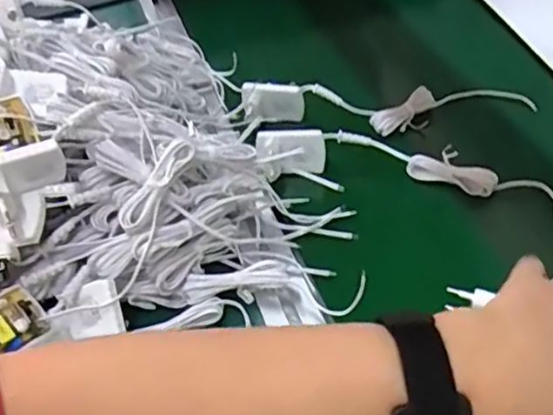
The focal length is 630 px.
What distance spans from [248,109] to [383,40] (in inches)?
16.28

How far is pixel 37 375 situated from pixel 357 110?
0.426 metres

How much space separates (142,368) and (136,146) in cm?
25.8

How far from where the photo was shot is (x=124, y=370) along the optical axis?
25.0cm

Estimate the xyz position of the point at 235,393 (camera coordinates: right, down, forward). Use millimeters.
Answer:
(-17, 75, 256)

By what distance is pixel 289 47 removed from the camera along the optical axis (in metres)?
0.962

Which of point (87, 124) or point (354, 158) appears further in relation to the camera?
point (354, 158)

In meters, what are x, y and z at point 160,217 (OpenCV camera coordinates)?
(-0.083, 0.007, 0.454)

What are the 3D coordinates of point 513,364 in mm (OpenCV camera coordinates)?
(103, 68, 269)

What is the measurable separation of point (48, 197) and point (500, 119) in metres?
0.417

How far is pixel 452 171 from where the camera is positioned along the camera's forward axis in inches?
21.14

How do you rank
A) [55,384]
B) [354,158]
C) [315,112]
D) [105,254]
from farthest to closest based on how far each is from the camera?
[315,112], [354,158], [105,254], [55,384]

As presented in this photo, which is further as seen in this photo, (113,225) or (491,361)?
(113,225)

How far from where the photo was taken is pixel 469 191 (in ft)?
1.747

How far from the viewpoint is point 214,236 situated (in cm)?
47.1

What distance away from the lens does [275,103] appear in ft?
2.050

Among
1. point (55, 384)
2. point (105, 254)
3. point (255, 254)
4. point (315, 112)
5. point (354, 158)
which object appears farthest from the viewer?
point (315, 112)

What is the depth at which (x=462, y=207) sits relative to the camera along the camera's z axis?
1.754 ft

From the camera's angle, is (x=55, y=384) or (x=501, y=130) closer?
(x=55, y=384)

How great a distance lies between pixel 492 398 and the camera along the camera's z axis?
0.262 metres

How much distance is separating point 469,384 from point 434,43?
742 mm

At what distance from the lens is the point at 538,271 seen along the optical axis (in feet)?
1.160

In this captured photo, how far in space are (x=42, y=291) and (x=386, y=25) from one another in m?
0.682
